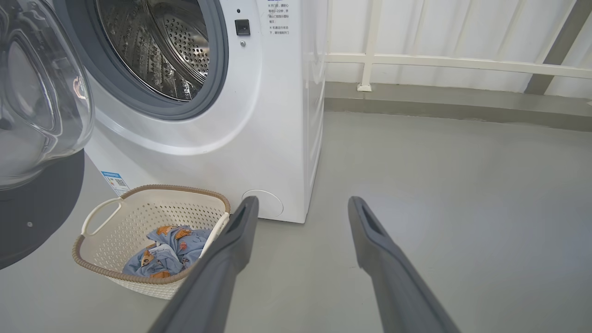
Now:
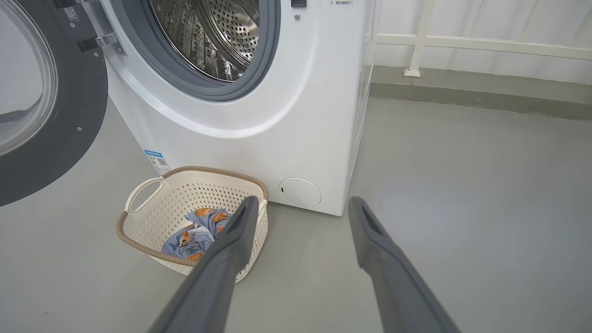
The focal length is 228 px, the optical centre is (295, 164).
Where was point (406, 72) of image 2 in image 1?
[359, 87]
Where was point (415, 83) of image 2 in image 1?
[367, 97]
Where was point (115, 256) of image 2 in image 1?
[71, 284]
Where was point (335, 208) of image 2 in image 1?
[297, 216]
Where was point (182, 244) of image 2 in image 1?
[144, 264]
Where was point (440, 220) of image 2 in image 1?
[393, 219]
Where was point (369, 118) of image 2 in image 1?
[329, 130]
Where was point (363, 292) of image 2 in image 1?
[325, 294]
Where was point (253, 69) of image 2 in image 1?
[208, 88]
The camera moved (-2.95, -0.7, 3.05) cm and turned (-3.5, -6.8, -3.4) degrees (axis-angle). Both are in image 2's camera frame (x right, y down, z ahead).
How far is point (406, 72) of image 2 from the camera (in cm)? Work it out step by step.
Same point in image 1: (359, 87)
Lens distortion: small
Without the rotation = (359, 87) rotated by (3.5, 6.8, 3.4) degrees = (397, 72)
Disparity in x = 397 - 406 = -9 px, too small to triangulate
Depth by eye ~ 99.5 cm
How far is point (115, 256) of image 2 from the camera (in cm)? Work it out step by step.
Same point in image 1: (71, 284)
Lens distortion: too large to triangulate
Depth by eye ~ 52.2 cm
